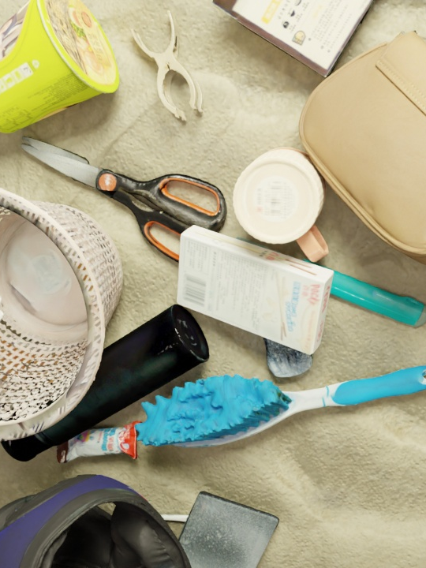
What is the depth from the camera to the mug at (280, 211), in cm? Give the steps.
Edges: (268, 151), (317, 261)
Real span parallel to the image plane ≈ 11.5 cm
Span in the image = √((317 − 268)² + (261 − 151)²) = 120 px
Focal length ≈ 720 px
Depth = focal length × real span ÷ span in the image = 720 × 11.5 ÷ 120 = 69.0 cm
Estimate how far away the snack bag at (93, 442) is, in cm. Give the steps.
Edges: (57, 447), (137, 442)
Real span parallel to the image plane ≈ 8.9 cm
Span in the image = √((137 − 57)² + (447 − 442)²) = 80 px
Depth = focal length × real span ÷ span in the image = 720 × 8.9 ÷ 80 = 80.1 cm
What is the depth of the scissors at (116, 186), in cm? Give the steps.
Edges: (22, 138), (178, 254)
Real span parallel to the image plane ≈ 20.1 cm
Span in the image = √((178 − 22)² + (254 − 138)²) = 194 px
Depth = focal length × real span ÷ span in the image = 720 × 20.1 ÷ 194 = 74.6 cm
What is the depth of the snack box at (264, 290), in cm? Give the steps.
Edges: (178, 263), (326, 312)
Real span parallel to the image plane ≈ 15.4 cm
Span in the image = √((326 − 178)² + (312 − 263)²) = 156 px
Depth = focal length × real span ÷ span in the image = 720 × 15.4 ÷ 156 = 71.1 cm
